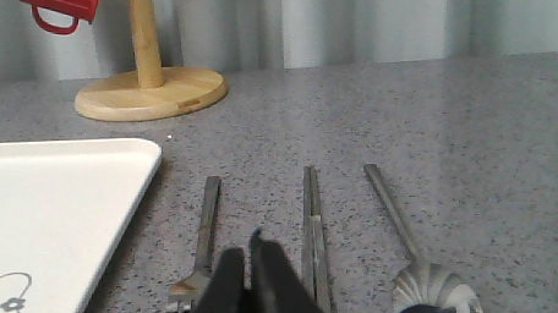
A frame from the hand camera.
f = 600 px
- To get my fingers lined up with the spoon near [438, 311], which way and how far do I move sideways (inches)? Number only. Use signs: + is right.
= +3.1
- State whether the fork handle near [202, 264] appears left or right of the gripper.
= left
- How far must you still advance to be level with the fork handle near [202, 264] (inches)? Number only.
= 6.7
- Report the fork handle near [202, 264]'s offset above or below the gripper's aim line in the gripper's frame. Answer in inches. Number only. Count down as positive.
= +4.2
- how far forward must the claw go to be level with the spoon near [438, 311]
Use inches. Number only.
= 4.4
